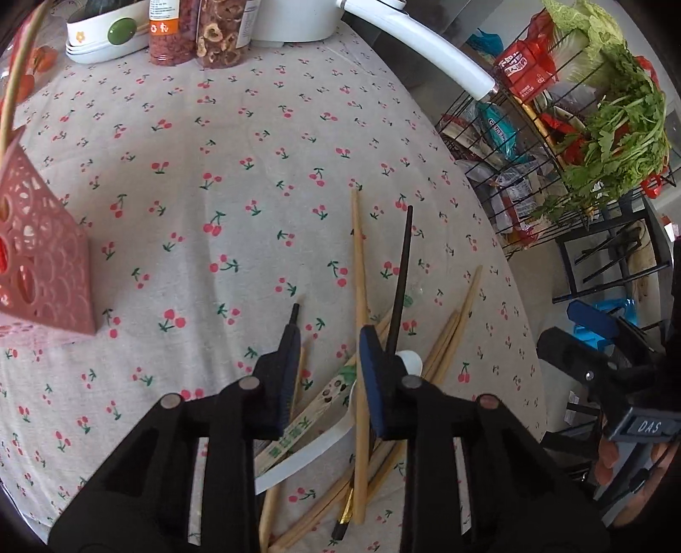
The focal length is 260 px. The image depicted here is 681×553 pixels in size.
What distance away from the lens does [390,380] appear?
81 millimetres

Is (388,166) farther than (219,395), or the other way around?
(388,166)

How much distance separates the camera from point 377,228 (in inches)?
7.80

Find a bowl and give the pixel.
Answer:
(106, 33)

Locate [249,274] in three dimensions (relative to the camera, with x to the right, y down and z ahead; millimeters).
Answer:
(-48, 4, 153)

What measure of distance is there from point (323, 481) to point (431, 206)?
0.791ft

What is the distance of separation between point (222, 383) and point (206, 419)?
68 millimetres

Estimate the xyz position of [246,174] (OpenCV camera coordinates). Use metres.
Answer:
(-0.059, -0.067, 0.172)

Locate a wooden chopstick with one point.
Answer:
(16, 85)

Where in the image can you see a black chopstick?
[402, 272]

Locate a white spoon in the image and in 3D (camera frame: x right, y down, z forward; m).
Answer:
(297, 461), at (-0.015, 0.092, 0.099)

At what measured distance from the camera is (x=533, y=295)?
3.298 ft

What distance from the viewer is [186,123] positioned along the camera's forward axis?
165 mm

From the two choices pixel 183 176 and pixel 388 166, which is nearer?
pixel 183 176

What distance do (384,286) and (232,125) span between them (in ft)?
0.572

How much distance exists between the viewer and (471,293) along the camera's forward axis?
0.211 meters

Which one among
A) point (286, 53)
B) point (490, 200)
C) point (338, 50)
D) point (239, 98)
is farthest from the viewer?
point (490, 200)

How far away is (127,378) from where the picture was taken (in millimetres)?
106

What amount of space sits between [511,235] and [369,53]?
38.6cm

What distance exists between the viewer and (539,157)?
283 mm

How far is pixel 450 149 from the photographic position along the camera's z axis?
0.408 metres

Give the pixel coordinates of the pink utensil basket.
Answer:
(38,264)
